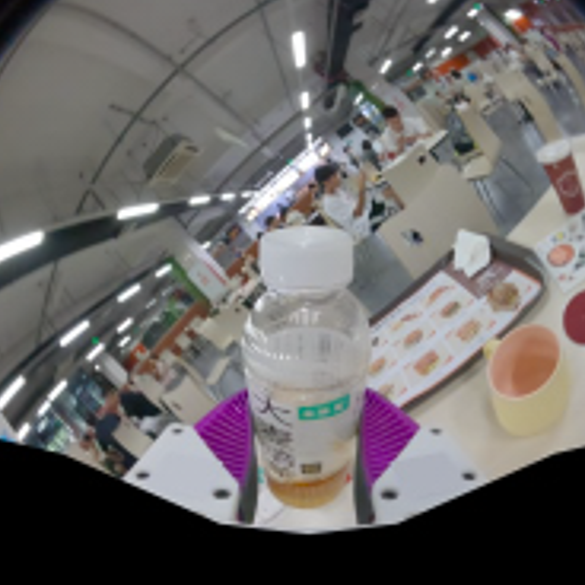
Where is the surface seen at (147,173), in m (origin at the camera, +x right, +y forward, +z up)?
(-2.314, 3.655, 1.841)

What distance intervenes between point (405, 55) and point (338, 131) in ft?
10.274

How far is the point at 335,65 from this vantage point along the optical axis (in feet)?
15.310

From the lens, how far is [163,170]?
373.6 centimetres

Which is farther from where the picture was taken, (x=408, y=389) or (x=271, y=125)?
(x=271, y=125)

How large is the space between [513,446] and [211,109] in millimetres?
5547

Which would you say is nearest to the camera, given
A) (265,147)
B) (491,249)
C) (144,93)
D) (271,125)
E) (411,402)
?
(411,402)

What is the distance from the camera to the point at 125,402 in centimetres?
292.3

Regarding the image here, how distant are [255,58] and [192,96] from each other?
130.2 centimetres

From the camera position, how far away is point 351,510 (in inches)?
11.14

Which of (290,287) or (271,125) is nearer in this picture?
(290,287)

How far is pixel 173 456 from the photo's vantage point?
0.079 metres

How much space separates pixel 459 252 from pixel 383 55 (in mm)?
7724

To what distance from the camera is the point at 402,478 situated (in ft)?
0.221

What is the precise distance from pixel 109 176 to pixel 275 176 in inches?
193.78

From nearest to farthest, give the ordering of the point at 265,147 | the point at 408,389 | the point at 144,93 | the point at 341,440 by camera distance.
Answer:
the point at 341,440 → the point at 408,389 → the point at 144,93 → the point at 265,147

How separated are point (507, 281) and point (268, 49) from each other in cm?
517.2

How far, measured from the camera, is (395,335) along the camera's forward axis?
1.718 ft

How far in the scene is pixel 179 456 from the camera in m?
0.079

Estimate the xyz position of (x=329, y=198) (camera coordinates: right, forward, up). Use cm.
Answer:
(33.4, 246.9, 87.1)

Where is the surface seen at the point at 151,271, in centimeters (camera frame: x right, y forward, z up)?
(-392.6, 698.0, 53.7)

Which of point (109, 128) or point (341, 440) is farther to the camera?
point (109, 128)

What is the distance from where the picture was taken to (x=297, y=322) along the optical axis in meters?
0.099
